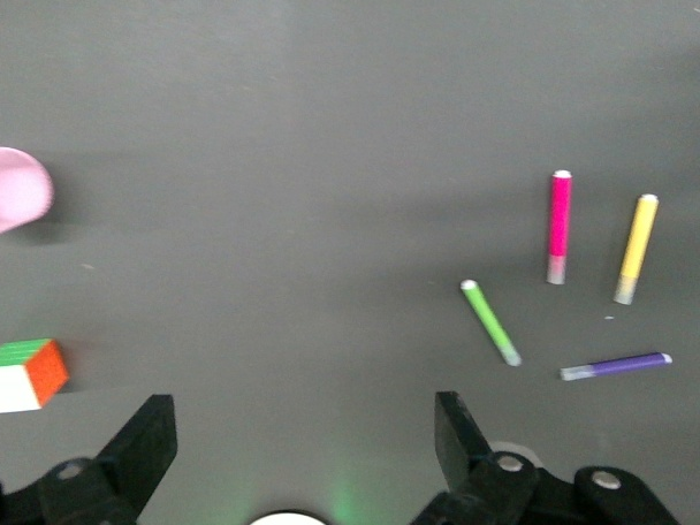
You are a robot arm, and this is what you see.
> Which way is the pink marker at column 560, row 179, left or right of the gripper jaws?
(A) right
(B) left
A
> Tell me the end-effector-frame translation to the pink cup.
(A) left by 303 mm, down by 104 mm, forward by 268 mm
(B) right by 303 mm, up by 104 mm, forward by 268 mm
(C) right by 303 mm, down by 104 mm, forward by 268 mm
(D) left by 303 mm, up by 104 mm, forward by 268 mm
D
> How far does the camera sit from the pink marker at column 560, row 179?
(A) 233 mm
(B) 53 mm
(C) 111 mm
(D) 485 mm
D
> In the gripper's frame of reference, is the pink marker at column 560, row 179 up or down from the jaws' axis, and how much?
(A) up by 115 mm
(B) down by 115 mm
A
